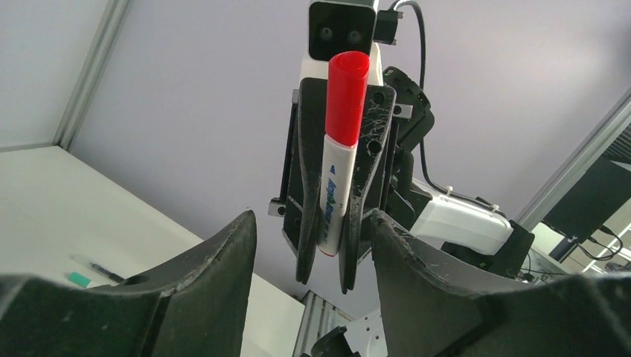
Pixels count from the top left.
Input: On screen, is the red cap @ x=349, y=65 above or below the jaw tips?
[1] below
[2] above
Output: 2
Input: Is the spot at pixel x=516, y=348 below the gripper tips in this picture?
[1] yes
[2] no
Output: 1
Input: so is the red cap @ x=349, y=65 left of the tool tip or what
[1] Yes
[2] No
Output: 2
